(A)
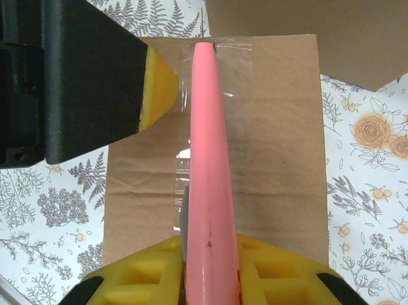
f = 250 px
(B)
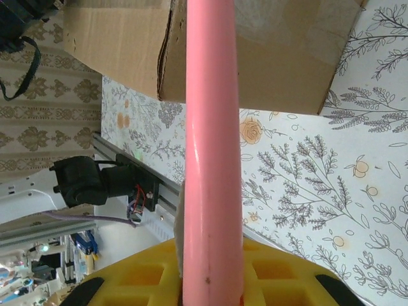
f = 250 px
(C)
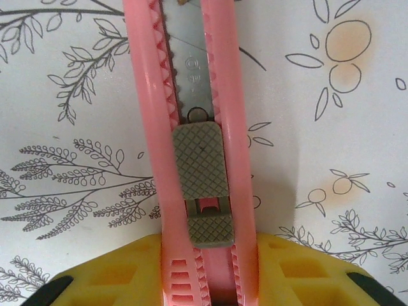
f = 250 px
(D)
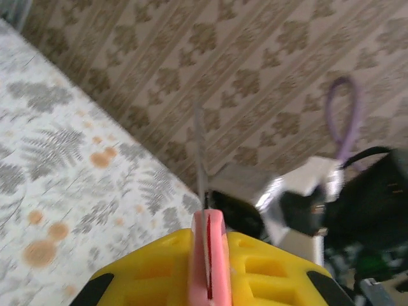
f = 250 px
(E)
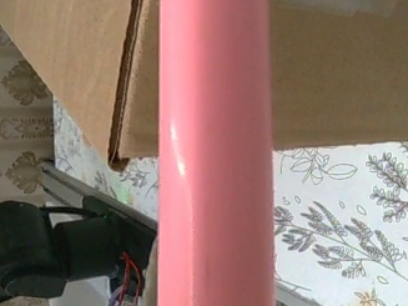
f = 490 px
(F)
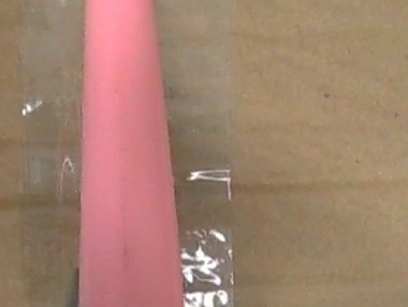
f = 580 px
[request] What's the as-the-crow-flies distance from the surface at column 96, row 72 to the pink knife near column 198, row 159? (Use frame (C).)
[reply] about 4 cm
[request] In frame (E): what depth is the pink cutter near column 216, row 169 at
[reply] about 6 cm
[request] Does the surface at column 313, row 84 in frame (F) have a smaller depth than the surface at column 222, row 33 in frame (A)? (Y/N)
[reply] Y
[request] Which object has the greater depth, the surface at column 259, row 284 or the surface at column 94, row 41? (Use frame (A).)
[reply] the surface at column 94, row 41
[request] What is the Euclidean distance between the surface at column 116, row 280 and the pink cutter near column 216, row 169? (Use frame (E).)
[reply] about 53 cm
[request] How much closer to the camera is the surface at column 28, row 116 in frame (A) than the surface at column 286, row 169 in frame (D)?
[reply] 57 cm
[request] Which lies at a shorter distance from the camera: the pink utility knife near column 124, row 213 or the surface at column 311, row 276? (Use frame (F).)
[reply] the pink utility knife near column 124, row 213
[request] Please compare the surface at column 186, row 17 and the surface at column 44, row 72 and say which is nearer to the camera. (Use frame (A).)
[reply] the surface at column 44, row 72
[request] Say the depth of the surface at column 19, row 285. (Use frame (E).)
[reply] about 43 cm
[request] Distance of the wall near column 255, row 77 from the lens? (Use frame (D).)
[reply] about 57 cm
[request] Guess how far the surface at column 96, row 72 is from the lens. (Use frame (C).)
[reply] about 7 cm
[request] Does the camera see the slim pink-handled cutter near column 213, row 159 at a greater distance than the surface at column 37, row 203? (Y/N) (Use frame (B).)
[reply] N
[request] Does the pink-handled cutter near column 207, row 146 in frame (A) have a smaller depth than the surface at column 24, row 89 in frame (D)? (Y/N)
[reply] Y
